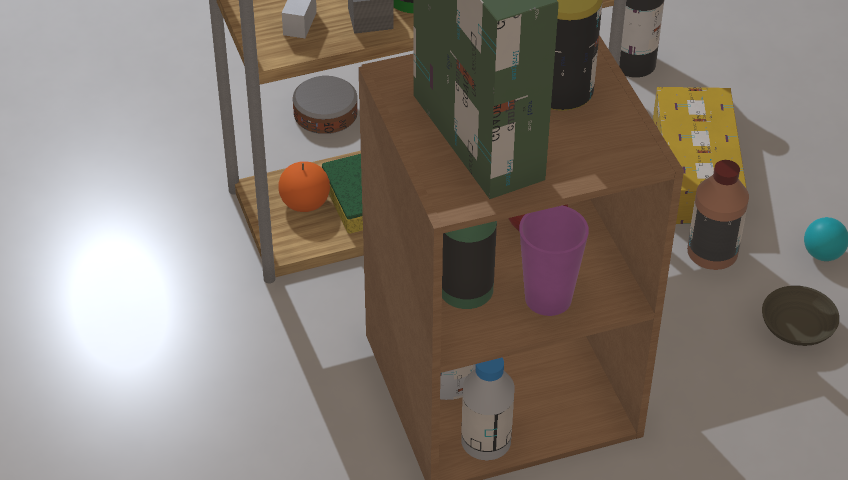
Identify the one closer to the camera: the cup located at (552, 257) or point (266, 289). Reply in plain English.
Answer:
The nearer one is the cup located at (552, 257).
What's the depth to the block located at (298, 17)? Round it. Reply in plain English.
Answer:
I'd estimate 6ft.
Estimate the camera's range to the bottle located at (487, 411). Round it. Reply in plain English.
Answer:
The bottle located at (487, 411) sits about 6ft away.
